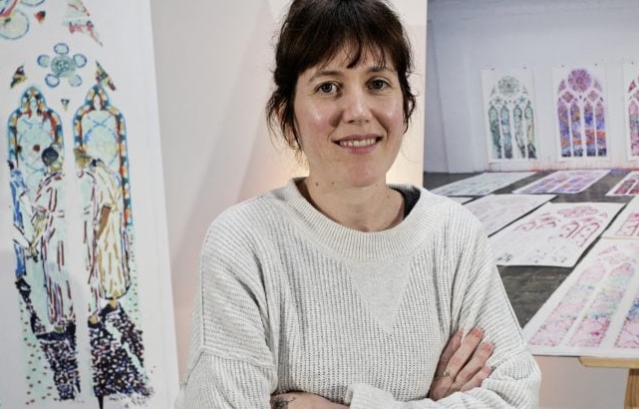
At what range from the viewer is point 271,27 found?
9.18 feet

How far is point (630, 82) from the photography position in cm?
211

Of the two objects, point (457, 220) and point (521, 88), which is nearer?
point (457, 220)

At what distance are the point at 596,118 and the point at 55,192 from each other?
1404 millimetres

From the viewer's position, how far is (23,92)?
6.92 feet

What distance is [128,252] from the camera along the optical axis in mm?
2182

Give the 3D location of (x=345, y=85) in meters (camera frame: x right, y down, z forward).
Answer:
(0.05, -0.24, 1.67)

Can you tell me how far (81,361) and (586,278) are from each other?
1.31m

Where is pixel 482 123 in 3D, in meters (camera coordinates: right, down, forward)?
(0.44, -0.22, 2.24)

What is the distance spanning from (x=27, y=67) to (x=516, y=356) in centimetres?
137

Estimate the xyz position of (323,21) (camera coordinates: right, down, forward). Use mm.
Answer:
(8, -361, 1647)

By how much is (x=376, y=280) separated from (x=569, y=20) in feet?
3.10

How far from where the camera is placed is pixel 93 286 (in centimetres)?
215

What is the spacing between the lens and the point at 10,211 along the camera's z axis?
2.10 m

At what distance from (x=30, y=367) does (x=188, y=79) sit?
1138 mm

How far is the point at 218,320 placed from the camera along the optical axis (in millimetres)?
1568

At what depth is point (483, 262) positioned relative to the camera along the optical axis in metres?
1.76

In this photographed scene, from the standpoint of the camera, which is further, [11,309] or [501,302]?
[11,309]

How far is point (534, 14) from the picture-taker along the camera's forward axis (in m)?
2.17

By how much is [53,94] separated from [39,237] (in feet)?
1.19

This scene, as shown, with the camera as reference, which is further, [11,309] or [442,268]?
[11,309]
